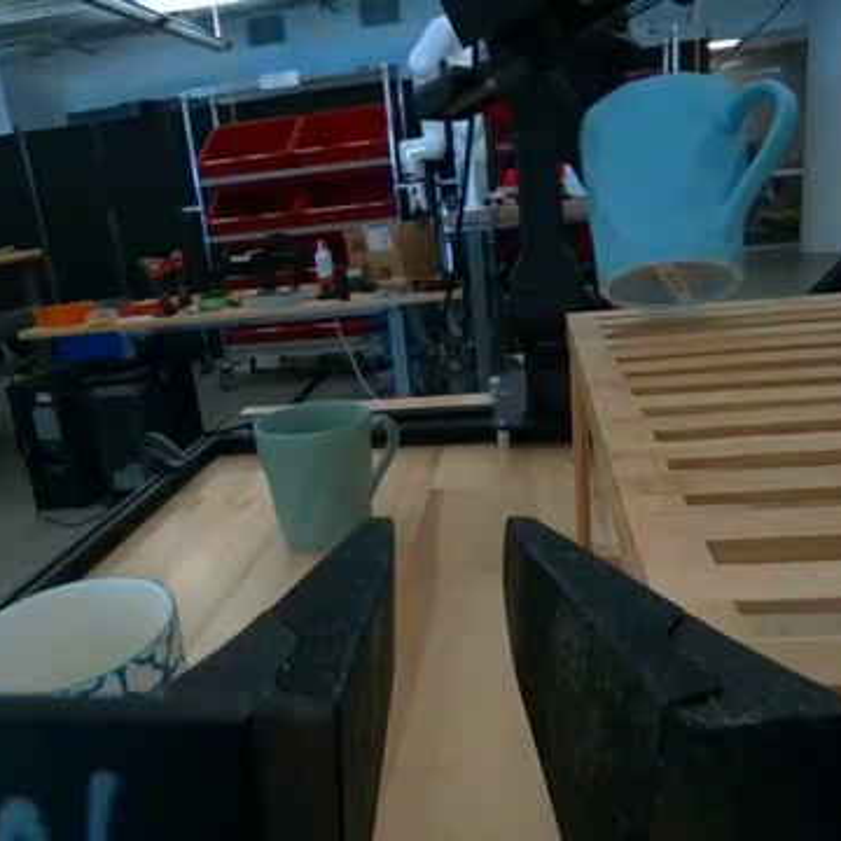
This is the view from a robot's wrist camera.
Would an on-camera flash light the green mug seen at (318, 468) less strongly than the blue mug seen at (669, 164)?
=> yes
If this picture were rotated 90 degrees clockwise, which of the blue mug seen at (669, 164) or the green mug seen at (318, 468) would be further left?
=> the green mug
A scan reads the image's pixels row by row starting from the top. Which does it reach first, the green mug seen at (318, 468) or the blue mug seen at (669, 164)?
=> the blue mug
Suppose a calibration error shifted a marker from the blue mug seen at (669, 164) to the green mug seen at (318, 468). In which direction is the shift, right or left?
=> left
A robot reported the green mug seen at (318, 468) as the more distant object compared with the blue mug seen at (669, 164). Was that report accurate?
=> yes
